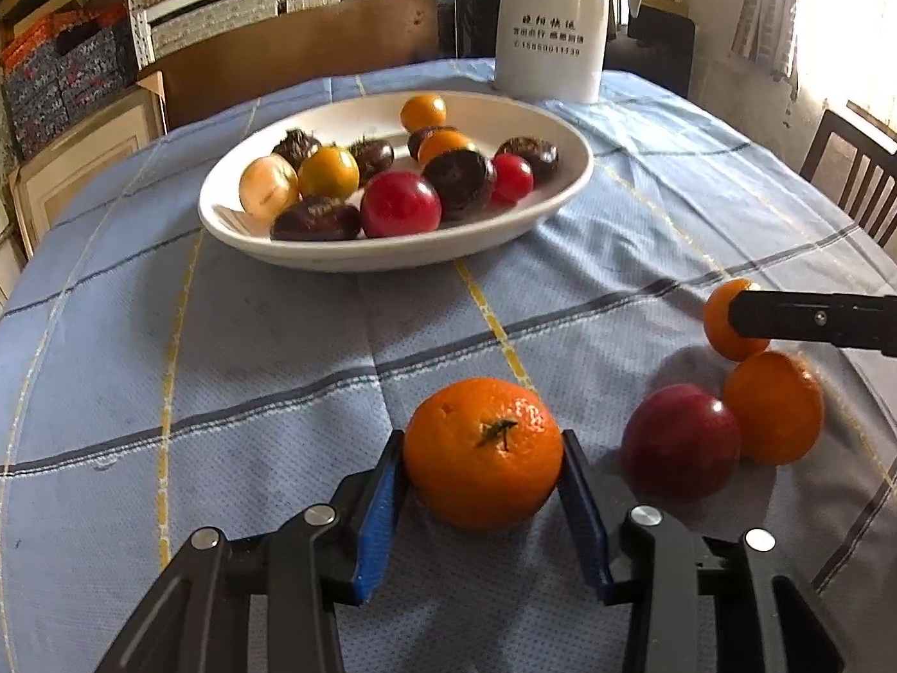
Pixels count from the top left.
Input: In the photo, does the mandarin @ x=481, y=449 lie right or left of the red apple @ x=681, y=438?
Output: Left.
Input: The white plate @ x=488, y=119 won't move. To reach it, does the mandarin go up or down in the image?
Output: Up.
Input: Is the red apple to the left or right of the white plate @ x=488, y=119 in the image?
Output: Right.
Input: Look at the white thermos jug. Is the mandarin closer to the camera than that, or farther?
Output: Closer.
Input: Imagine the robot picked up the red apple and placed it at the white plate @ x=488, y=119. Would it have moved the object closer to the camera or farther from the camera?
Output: Farther.
